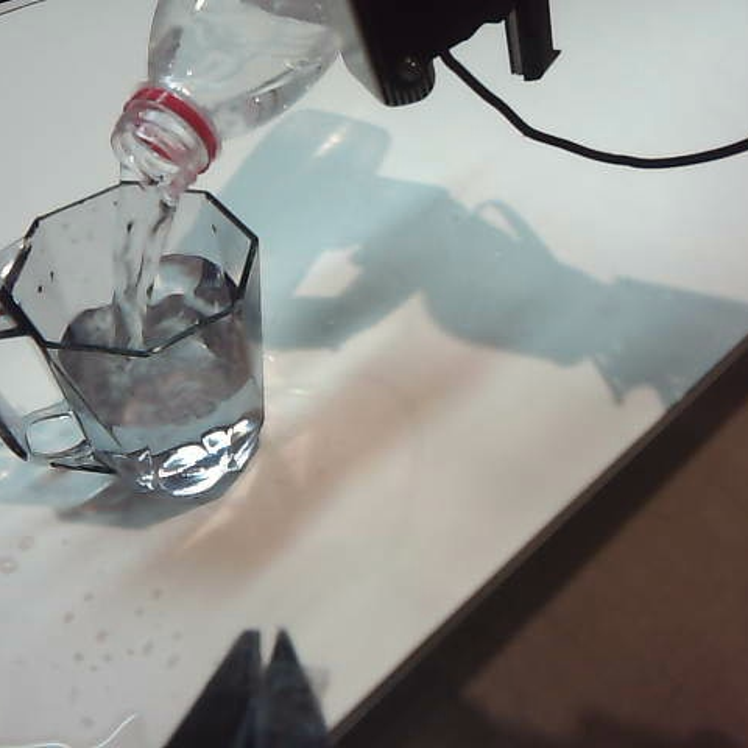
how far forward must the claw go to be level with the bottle Approx. 19.6 centimeters
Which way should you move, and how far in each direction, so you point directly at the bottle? 2.8 centimeters left, 5.6 centimeters up
